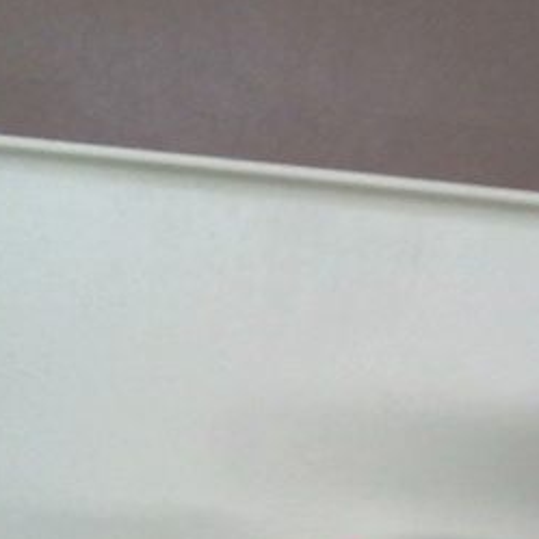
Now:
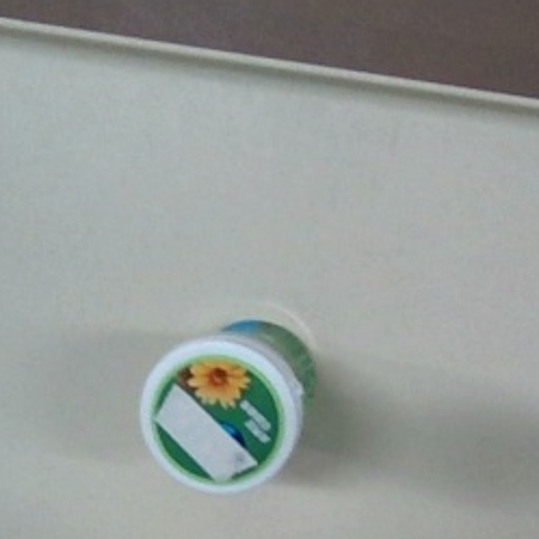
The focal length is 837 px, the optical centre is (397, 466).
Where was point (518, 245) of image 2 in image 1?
out of view
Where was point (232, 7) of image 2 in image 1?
[212, 100]
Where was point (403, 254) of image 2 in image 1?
[433, 394]
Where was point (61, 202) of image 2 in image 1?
[13, 341]
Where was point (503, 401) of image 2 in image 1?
out of view
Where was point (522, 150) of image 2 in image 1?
out of view
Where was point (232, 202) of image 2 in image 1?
[218, 336]
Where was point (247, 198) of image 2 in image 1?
[237, 330]
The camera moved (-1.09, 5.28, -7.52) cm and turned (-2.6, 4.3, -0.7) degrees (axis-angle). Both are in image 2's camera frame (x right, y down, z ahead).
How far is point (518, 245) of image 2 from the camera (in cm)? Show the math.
Match in image 1: out of view, so can't triangulate
Depth by eye ≈ 35.0 cm
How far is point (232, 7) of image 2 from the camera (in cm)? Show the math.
Match in image 1: (212, 100)
Lens distortion: too large to triangulate
Depth by eye ≈ 32.6 cm
